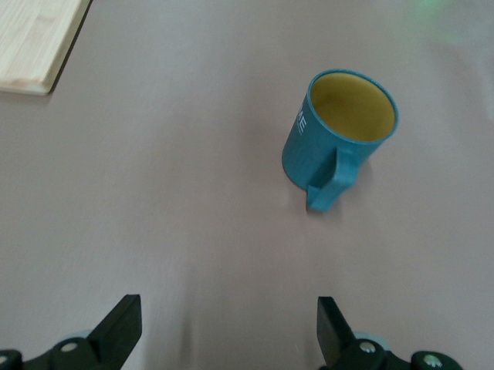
With x right, y down, z forward as the camera axes, give the position of the cup relative to the gripper's fingertips in inches.
(4.2, -5.3, 5.2)
